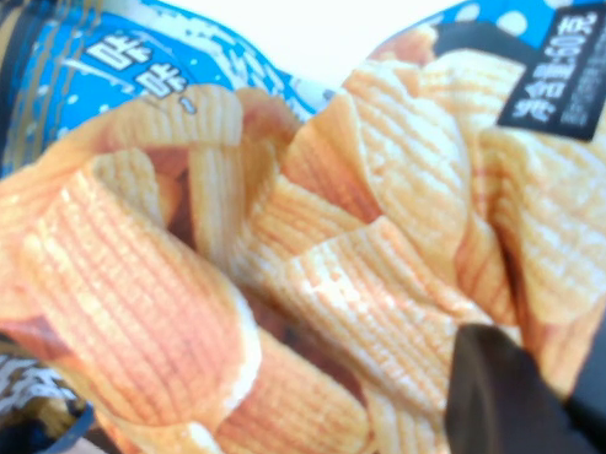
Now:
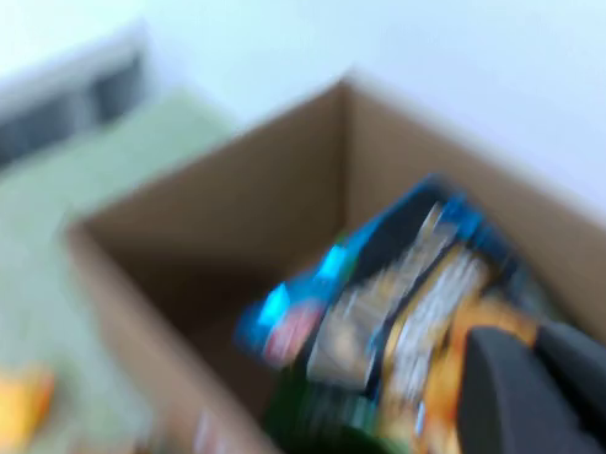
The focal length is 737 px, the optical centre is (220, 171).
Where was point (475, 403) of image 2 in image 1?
on the gripper
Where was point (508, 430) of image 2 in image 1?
on the gripper
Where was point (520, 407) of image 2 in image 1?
on the gripper
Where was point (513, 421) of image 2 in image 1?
on the gripper
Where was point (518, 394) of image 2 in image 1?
on the gripper
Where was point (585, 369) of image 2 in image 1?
on the gripper
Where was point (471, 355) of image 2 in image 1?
on the gripper
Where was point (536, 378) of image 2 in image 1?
on the gripper
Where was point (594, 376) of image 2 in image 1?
on the gripper
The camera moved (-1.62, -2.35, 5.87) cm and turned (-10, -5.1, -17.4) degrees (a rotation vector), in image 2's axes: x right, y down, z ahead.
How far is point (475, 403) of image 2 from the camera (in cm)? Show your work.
Match in image 1: it moves with the camera, so can't triangulate
Depth ≈ 10.7 cm
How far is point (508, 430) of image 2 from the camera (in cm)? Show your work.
Match in image 1: it moves with the camera, so can't triangulate
Depth ≈ 8.5 cm
